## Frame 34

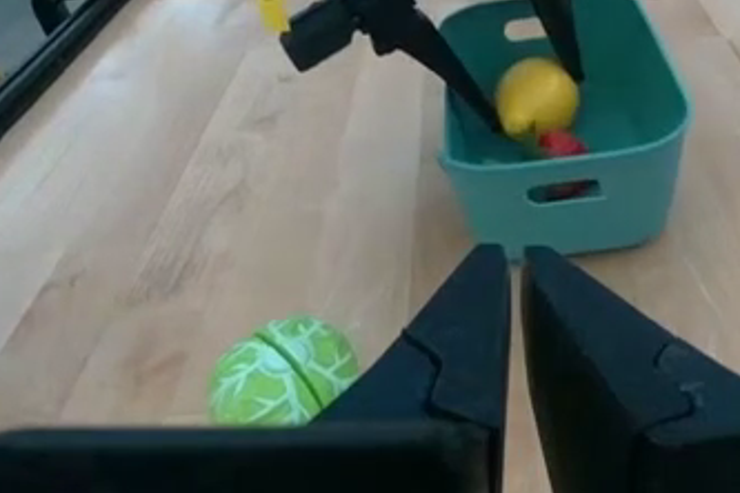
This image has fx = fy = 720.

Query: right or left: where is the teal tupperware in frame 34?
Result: right
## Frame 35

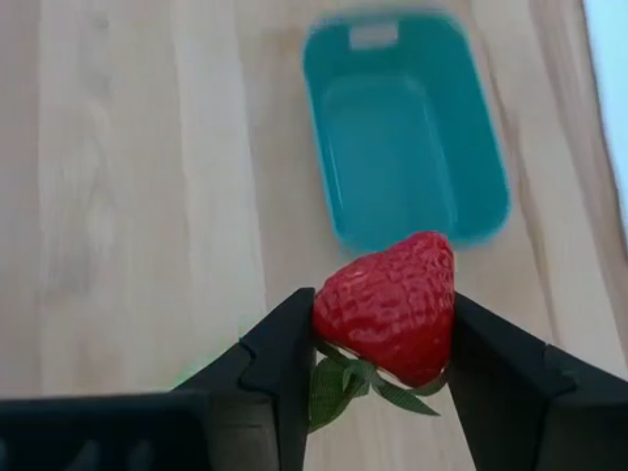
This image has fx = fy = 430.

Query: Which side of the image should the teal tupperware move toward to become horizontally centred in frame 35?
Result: left
